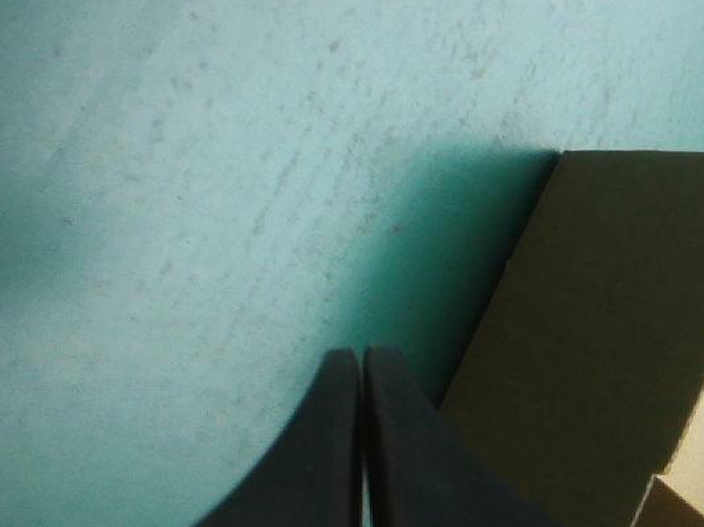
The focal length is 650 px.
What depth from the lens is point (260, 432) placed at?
9.93 inches

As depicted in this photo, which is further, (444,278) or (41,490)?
(444,278)

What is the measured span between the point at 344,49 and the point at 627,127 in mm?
179

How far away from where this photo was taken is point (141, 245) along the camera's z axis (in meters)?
0.216

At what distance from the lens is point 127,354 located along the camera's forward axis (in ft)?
0.720

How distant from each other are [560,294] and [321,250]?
0.336ft

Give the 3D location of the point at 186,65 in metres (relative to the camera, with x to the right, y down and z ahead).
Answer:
(-0.055, -0.066, 0.214)

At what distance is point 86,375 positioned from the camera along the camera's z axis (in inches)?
8.40

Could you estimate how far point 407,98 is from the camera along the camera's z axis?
26.5cm

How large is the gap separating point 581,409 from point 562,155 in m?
0.128

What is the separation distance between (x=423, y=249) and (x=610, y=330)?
80mm

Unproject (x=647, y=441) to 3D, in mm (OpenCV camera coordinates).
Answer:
(97, 59, 221)

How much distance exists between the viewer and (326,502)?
0.073 meters

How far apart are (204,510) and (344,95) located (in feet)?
0.531

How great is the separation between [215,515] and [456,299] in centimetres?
23.4

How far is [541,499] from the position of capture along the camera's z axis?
0.238m

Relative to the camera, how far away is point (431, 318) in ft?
0.954

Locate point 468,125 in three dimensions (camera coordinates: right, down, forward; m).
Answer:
(0.051, -0.061, 0.285)

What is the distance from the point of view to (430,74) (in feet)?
0.884
